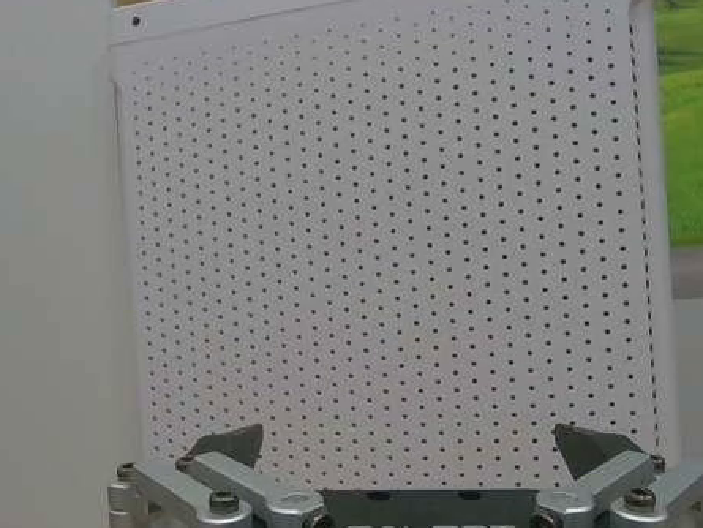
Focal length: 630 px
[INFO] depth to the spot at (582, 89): 0.542 meters
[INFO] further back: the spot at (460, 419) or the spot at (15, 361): the spot at (15, 361)
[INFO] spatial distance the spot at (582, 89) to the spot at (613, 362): 0.241 meters
